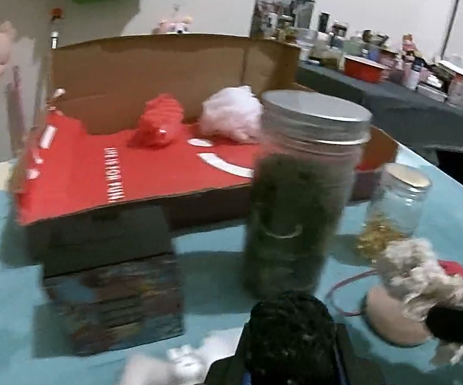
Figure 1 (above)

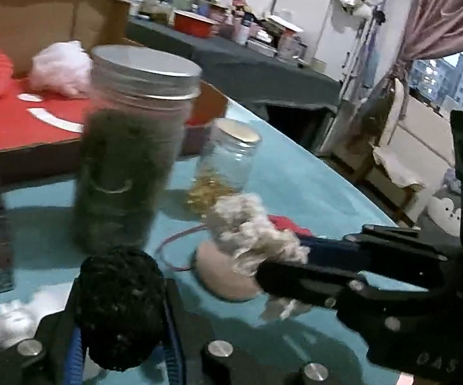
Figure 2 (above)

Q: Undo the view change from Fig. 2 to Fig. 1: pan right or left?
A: right
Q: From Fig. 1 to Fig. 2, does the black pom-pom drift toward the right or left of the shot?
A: left
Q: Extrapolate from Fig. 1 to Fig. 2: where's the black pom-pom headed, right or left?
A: left
